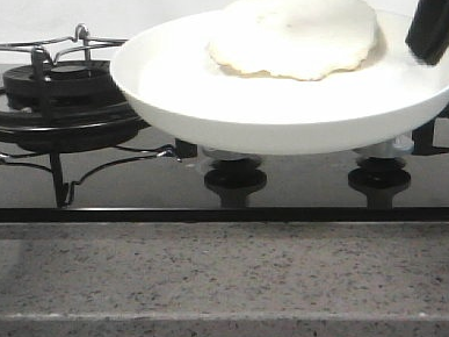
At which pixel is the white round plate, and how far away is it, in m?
(164, 66), 0.339 m
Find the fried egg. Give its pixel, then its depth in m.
(281, 35), 0.328 m
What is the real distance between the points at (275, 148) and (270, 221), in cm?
8.1
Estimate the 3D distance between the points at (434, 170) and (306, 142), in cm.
29.6
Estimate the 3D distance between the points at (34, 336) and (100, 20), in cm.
64.2
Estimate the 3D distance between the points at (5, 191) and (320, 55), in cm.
71.5
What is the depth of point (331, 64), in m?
0.31
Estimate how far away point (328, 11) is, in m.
0.35
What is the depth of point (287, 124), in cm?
22.6
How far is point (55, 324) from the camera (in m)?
0.23
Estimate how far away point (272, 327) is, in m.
0.23
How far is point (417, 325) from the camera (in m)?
0.23
